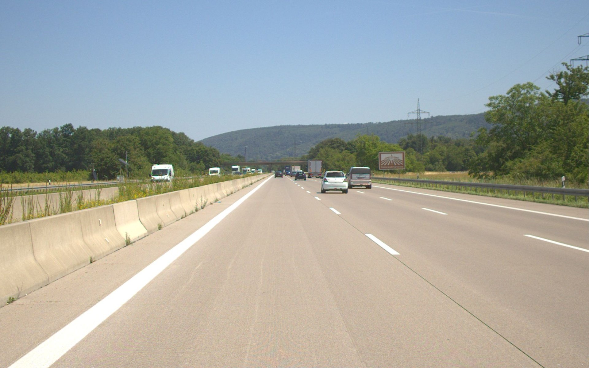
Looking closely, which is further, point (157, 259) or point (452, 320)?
point (157, 259)

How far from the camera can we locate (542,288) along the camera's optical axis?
1360cm

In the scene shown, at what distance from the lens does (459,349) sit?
354 inches

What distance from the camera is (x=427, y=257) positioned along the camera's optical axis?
18199 mm

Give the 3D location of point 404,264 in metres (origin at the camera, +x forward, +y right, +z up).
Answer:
(16.81, 1.79, -1.35)

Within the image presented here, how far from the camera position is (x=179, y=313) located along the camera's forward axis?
11030 mm

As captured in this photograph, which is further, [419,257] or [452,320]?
[419,257]

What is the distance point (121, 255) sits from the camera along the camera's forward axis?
1843 centimetres

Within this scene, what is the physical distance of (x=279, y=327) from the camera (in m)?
10.1

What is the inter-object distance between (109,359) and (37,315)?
2779mm

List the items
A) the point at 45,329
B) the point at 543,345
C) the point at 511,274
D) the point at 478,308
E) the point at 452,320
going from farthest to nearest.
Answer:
1. the point at 511,274
2. the point at 478,308
3. the point at 452,320
4. the point at 45,329
5. the point at 543,345

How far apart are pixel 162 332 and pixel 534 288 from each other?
18.9 feet

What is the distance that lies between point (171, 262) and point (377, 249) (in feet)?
15.6

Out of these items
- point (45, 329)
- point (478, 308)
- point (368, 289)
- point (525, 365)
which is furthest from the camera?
point (368, 289)

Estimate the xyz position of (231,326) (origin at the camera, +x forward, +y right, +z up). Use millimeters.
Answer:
(10157, -593, -1405)

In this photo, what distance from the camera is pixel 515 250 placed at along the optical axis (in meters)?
19.8

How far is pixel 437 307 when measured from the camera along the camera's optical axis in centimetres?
1169

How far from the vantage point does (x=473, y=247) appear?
20.7 meters

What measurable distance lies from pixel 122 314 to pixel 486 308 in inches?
155

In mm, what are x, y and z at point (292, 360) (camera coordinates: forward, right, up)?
(8395, 0, -1427)

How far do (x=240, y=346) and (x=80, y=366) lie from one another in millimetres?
1532

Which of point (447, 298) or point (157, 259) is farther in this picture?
point (157, 259)

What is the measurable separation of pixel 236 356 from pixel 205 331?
128 cm
